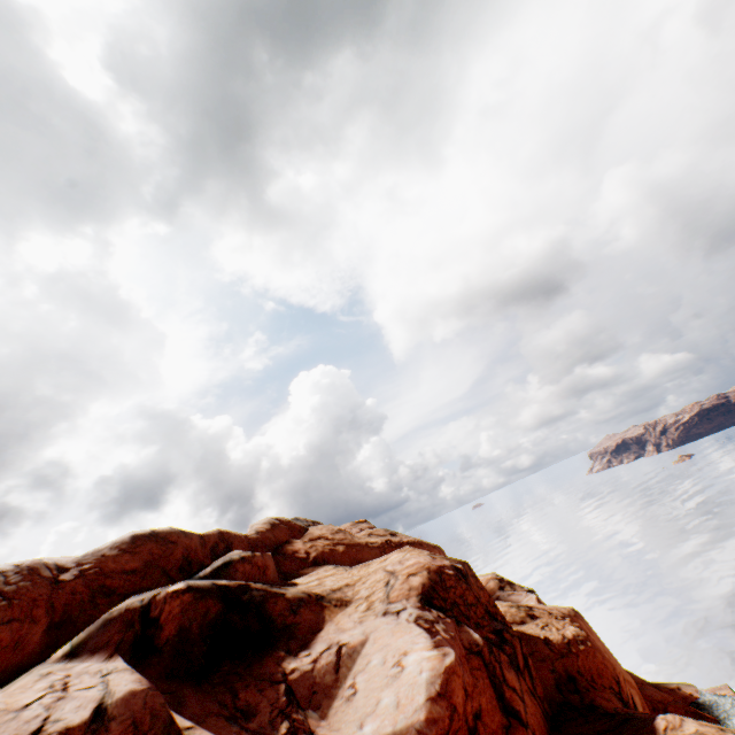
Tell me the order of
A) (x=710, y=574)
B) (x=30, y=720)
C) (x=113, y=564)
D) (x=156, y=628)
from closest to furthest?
(x=30, y=720) → (x=156, y=628) → (x=113, y=564) → (x=710, y=574)

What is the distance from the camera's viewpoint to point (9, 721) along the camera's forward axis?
1120cm

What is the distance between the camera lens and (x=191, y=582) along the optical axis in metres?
18.0

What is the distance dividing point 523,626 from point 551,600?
6223 centimetres

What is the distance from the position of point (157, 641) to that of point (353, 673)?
8.70m

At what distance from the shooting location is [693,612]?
49531 millimetres

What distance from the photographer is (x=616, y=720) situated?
16656 mm

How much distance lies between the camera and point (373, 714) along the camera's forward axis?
42.1ft

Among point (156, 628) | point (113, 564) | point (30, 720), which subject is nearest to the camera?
point (30, 720)

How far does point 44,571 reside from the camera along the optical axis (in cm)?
1988

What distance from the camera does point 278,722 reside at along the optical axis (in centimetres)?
1286

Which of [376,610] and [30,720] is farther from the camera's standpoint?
[376,610]

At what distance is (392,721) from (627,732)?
10.4 metres

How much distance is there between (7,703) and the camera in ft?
39.4

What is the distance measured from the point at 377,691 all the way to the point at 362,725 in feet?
3.80

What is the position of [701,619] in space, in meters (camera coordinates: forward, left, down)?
(47.41, -43.04, 32.52)

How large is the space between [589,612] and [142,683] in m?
73.8

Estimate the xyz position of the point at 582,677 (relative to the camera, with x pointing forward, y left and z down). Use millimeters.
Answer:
(21594, -12653, 18186)

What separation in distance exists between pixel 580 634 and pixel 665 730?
1104 cm

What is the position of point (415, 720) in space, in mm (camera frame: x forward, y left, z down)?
(11922, -1546, 11456)

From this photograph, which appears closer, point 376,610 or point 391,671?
point 391,671

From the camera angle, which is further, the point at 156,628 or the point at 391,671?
the point at 156,628

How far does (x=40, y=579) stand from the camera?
19.3 meters
